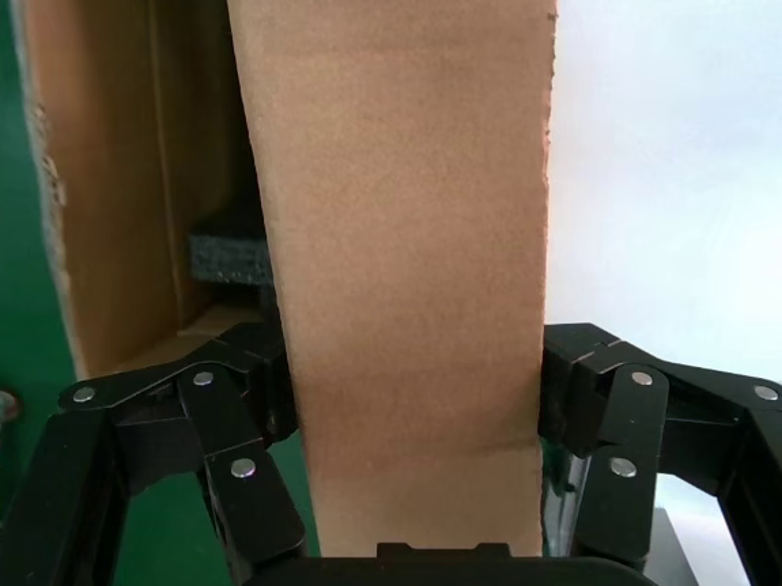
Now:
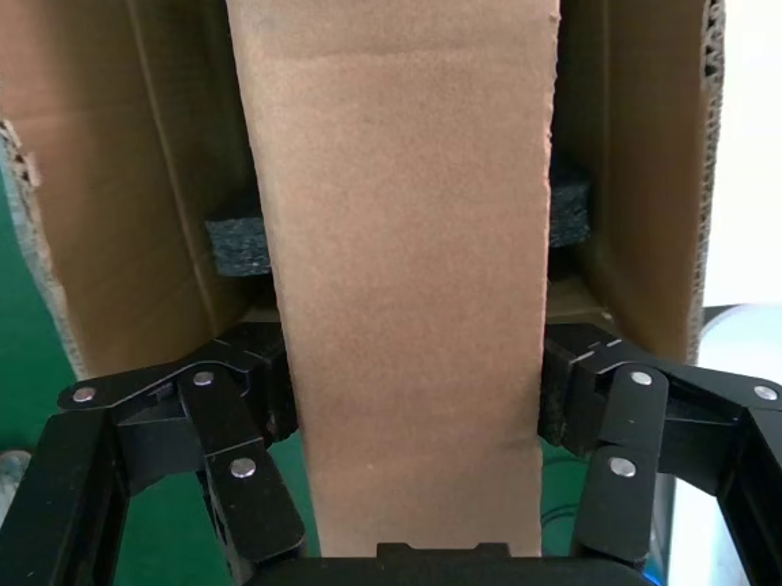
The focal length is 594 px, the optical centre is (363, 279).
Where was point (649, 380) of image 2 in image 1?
on the gripper
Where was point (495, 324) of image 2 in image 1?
moved
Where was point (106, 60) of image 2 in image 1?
[129, 111]
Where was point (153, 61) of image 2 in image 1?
[165, 109]
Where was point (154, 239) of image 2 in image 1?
[143, 245]
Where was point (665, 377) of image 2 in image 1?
on the gripper
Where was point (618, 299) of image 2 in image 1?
hidden
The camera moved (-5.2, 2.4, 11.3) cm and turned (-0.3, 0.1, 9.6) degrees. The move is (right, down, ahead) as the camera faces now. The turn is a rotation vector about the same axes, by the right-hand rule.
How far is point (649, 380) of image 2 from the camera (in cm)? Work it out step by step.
In image 1: it moves with the camera, so can't triangulate
Estimated depth ~ 11.6 cm
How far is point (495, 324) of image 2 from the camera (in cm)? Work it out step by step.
In image 1: it moved, so can't triangulate
Estimated depth ~ 12.4 cm
